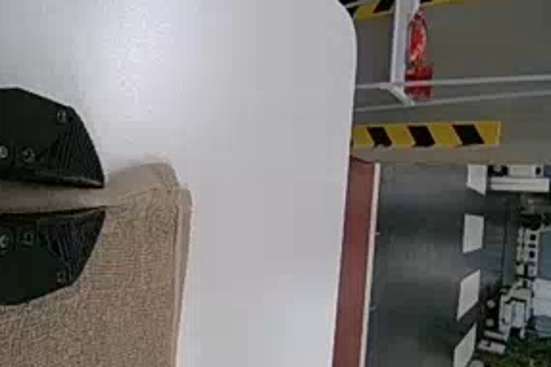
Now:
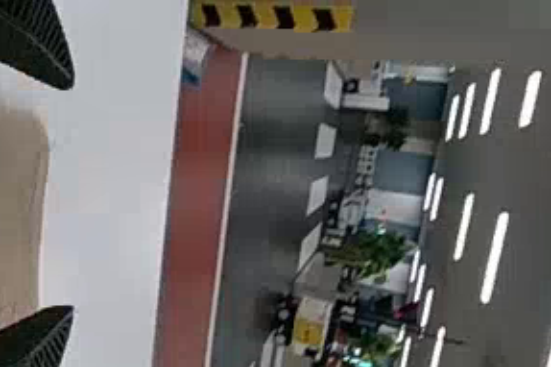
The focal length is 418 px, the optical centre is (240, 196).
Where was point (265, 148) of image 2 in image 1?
[405, 252]
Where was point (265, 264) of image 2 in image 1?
out of view
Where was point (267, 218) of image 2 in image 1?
[412, 327]
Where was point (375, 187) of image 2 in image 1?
[542, 277]
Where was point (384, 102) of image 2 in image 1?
[544, 183]
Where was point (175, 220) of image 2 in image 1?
hidden
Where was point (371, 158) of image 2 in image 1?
[533, 243]
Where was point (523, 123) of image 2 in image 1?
out of view
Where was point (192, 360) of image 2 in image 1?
out of view
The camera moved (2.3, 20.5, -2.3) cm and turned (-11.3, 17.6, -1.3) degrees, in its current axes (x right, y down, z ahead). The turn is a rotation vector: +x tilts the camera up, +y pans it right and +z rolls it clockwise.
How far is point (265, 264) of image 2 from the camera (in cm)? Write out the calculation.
In image 1: out of view, so can't triangulate
Depth ~ 475.4 cm
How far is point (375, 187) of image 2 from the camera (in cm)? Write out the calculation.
In image 1: (542, 277)
Lens distortion: small
Without the rotation = (542, 277) rotated by (11.3, -17.6, 1.3) degrees = (374, 192)
Shift in y = 192 - 187 = 5 px, too small to triangulate
Depth ~ 1346.8 cm
